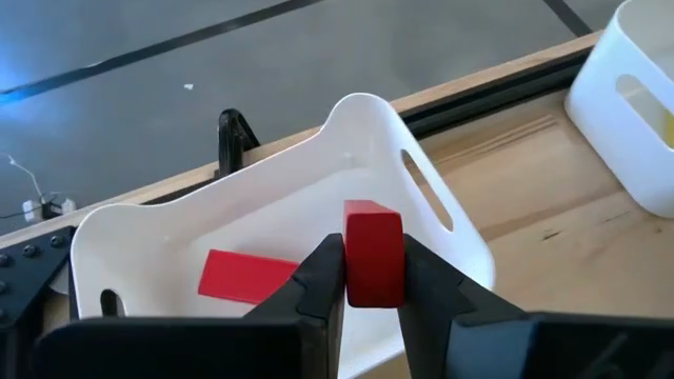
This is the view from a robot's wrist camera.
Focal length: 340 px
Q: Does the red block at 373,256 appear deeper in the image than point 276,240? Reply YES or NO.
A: NO
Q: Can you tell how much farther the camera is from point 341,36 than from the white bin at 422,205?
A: 1348 millimetres
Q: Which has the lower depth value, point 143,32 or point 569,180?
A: point 569,180
